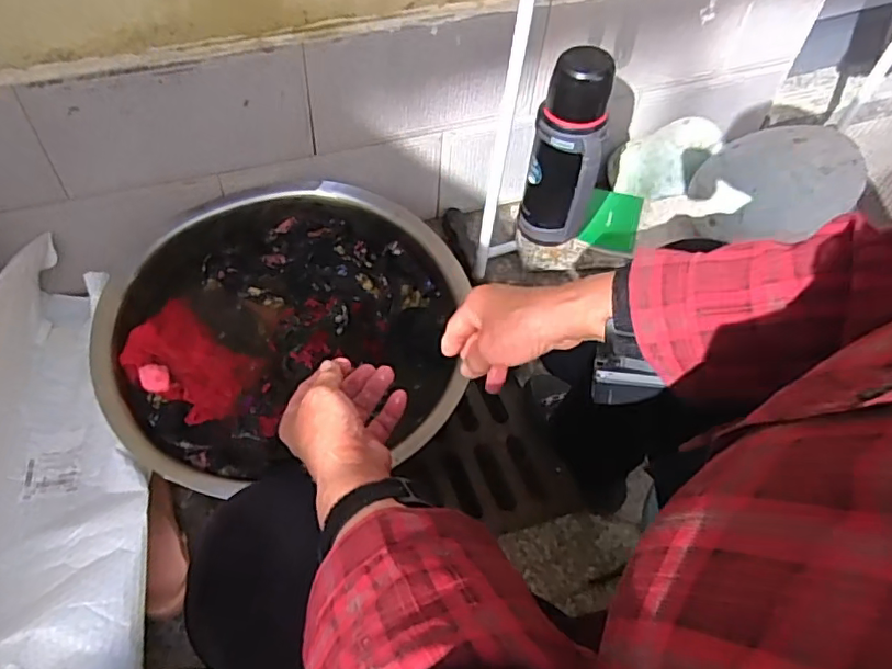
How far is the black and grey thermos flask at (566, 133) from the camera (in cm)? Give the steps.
Edges: (587, 45), (549, 246)
Actual size ≈ 35.0 cm
Apparent size = √((587 − 549)² + (246 − 45)²) = 205 px
Focal length ≈ 610 px
Depth = focal length × actual size / apparent size = 610 × 35.0 / 205 = 104.1 cm
